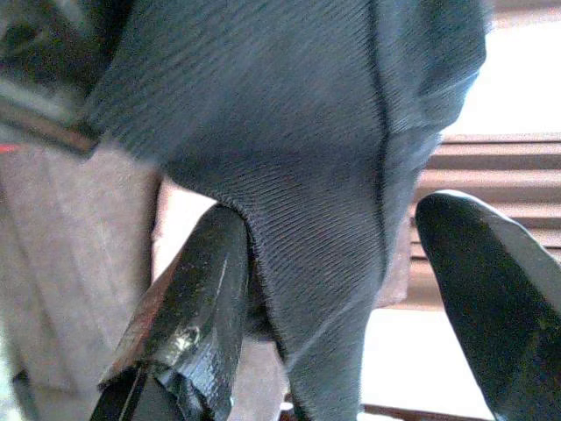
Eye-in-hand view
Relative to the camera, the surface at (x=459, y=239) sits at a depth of 0.083 m.
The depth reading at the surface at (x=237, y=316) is 0.071 m.
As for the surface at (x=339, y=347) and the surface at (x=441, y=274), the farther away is the surface at (x=339, y=347).
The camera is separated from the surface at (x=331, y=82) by 0.096 m.
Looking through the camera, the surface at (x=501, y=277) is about 0.069 m away.
